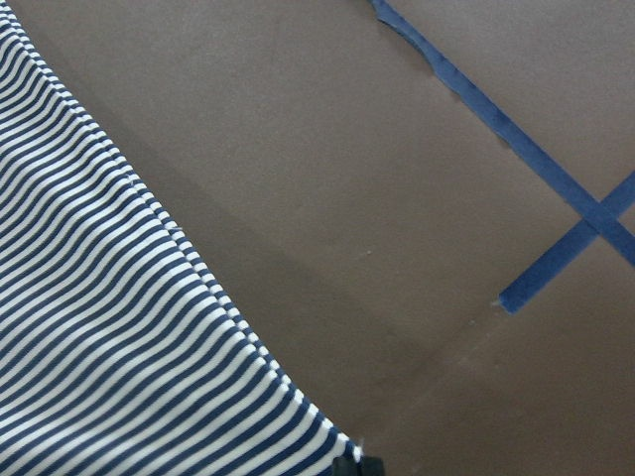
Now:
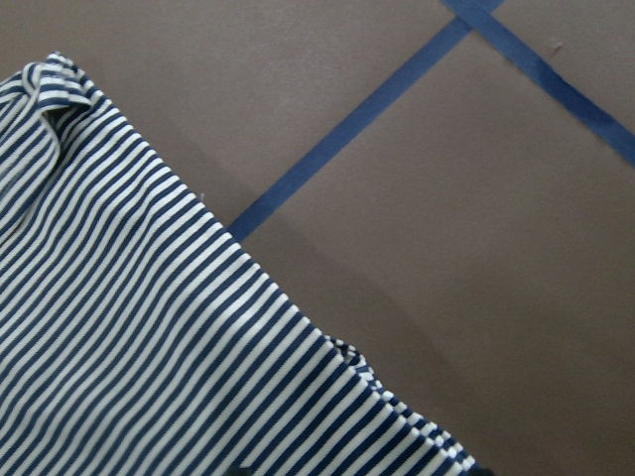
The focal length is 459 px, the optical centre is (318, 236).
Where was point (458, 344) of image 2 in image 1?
out of view
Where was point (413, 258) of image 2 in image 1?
out of view
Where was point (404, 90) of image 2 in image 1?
out of view
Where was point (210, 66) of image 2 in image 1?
out of view
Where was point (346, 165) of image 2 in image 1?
out of view
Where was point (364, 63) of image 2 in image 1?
out of view
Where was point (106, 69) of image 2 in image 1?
out of view
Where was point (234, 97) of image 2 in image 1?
out of view
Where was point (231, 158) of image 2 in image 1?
out of view
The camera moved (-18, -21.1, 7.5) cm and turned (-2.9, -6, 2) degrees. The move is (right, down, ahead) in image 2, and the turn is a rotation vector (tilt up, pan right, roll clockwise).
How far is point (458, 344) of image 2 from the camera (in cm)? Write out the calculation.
In image 1: out of view, so can't triangulate
Estimated depth ≈ 18.7 cm
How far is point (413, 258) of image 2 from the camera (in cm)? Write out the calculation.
In image 1: out of view, so can't triangulate
Estimated depth ≈ 19.6 cm
